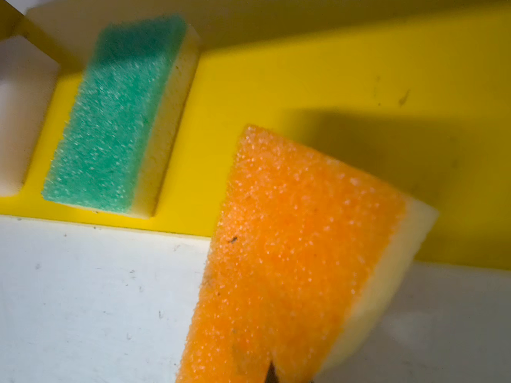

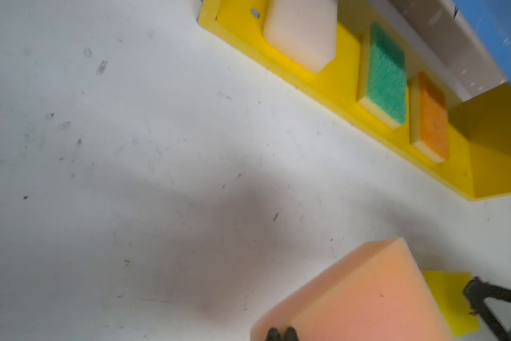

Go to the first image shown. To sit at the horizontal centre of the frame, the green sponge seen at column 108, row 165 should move right.
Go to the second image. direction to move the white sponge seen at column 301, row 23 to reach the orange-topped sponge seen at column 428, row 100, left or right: right
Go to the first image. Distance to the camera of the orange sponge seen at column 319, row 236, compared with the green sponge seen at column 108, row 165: closer.
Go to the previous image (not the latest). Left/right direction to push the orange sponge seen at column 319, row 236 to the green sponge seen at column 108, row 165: left.
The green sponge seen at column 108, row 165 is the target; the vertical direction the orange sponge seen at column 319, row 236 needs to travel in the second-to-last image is up.
